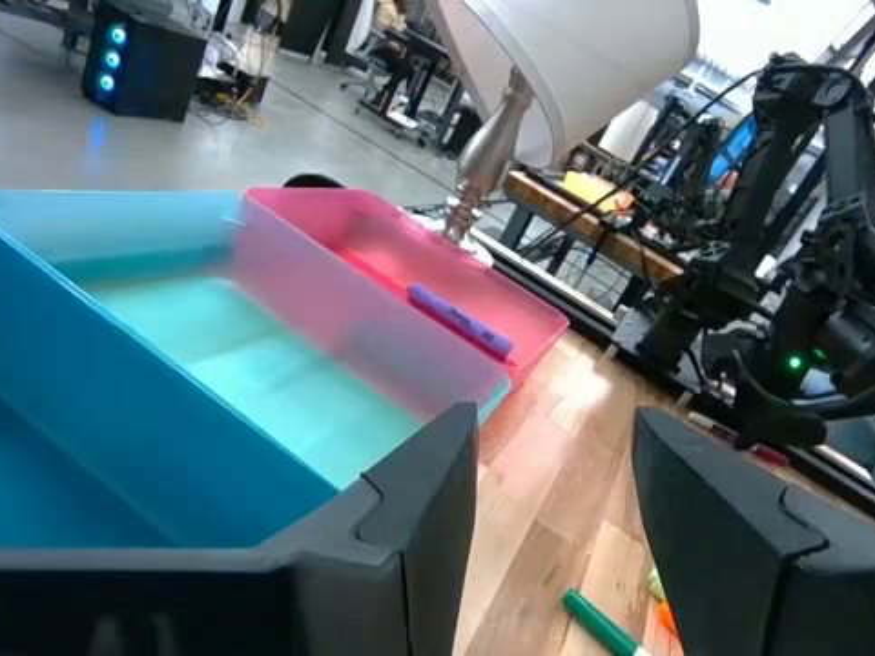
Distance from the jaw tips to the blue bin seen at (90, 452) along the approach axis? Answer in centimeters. 12.9
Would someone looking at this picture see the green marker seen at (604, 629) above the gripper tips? no
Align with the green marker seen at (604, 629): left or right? right
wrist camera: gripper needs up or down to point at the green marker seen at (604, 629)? down
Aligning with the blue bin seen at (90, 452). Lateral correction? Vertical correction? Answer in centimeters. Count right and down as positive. (-19.8, 8.3)
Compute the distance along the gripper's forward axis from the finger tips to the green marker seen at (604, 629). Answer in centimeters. 15.0
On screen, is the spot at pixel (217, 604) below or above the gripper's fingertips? below
